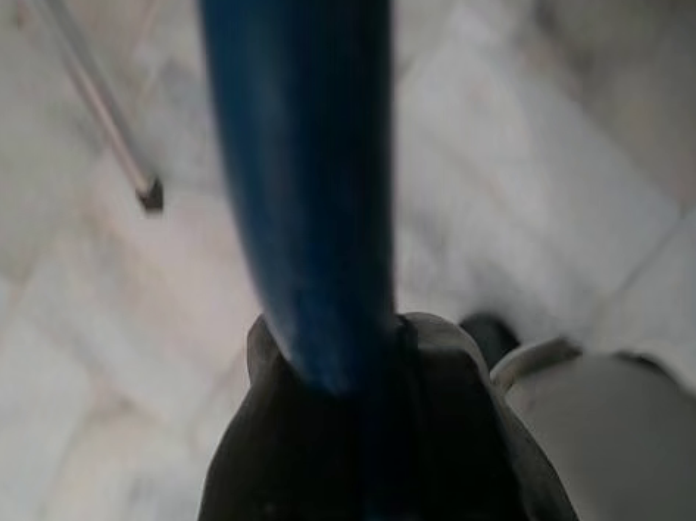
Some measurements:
Q1. Which is closer: pixel <203, 283>, pixel <328, 12>?
A1. Pixel <328, 12>.

Q2. What's the depth to pixel <687, 205>?
A2. 0.62 m.

Q3. What's the depth to pixel <648, 242>?
A3. 0.62 m.

Q4. How far does pixel <212, 386> lie from the point of view of this shot?
A4. 0.68 m.

